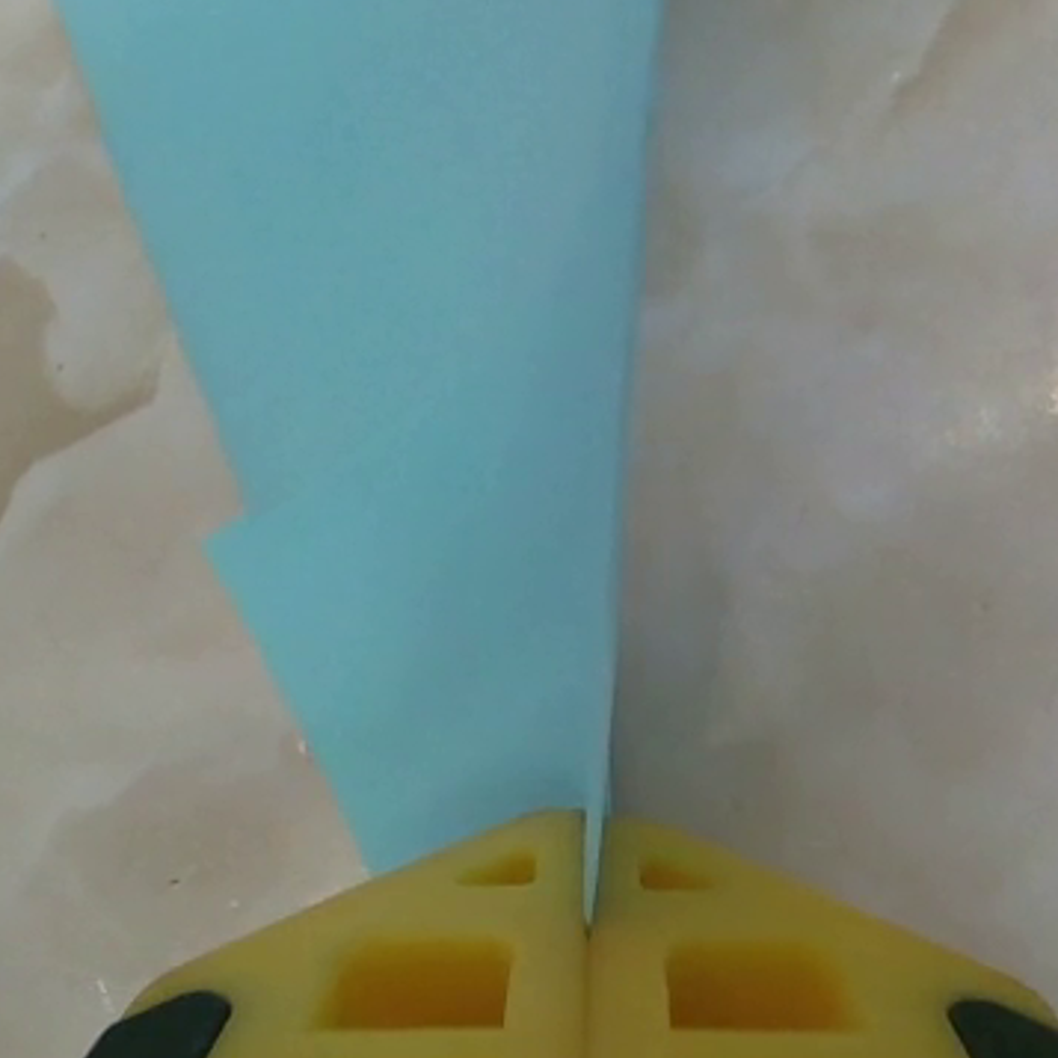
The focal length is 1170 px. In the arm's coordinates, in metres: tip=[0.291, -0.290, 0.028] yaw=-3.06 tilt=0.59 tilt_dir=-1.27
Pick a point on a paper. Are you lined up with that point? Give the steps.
Paper: at (392, 268)
Spot straight below the gripper: (613, 840)
Gap right in the picture ≈ -0.022 m
Gap up in the picture ≈ 0.055 m
Picture right, in the arm's axes = (cos(yaw), sin(yaw)) = (cos(-3.06), sin(-3.06)) = (-0.997, -0.082)
Picture up, in the arm's axes = (-sin(yaw), cos(yaw)) = (0.082, -0.997)
Move = gap right · picture right + gap up · picture up = -0.022 · (-0.997, -0.082) + 0.055 · (0.082, -0.997) = (0.026, -0.053) m
New position = tip + move = (0.291, -0.290) + (0.026, -0.053) = (0.317, -0.343) m
Distance to move = √(0.026² + (-0.053)²) = 0.059 m
Lined up (within 0.02 m)? 0.059 ≥ 0.02, so no
